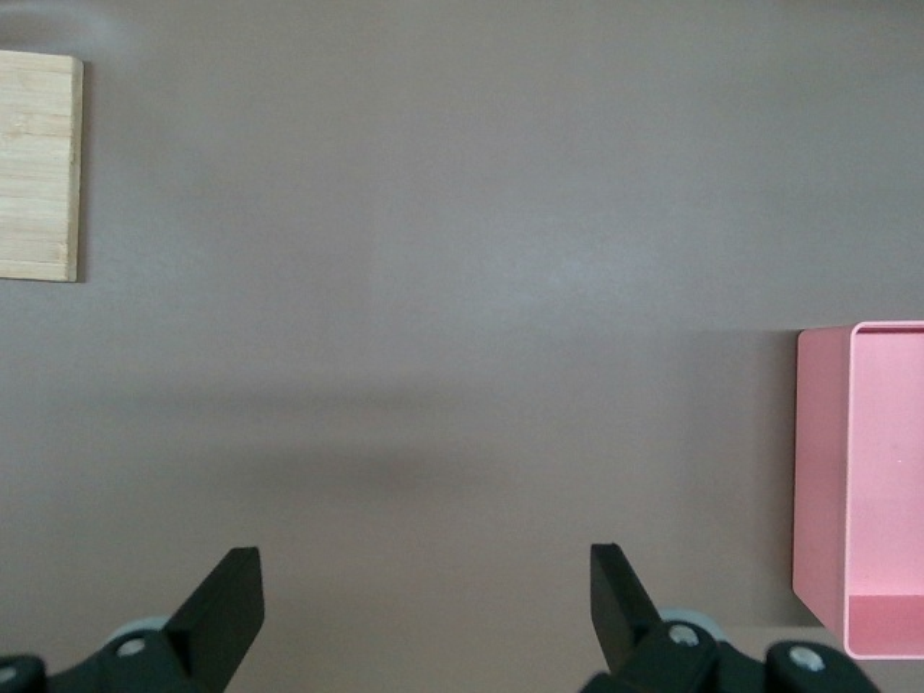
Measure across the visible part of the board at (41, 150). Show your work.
Physical size ≈ 24.0 cm
Edges: (41, 54), (41, 280)
Size in the image = 280 − 54 = 226 px
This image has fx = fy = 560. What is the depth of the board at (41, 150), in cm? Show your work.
Depth = focal length × physical size / size in the image = 560 × 24.0 / 226 = 59.5 cm
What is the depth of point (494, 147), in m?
0.608
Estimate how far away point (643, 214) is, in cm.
61.0
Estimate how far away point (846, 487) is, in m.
0.526
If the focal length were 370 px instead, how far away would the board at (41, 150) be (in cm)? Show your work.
Depth = focal length × physical size / size in the image = 370 × 24.0 / 226 = 39.3 cm
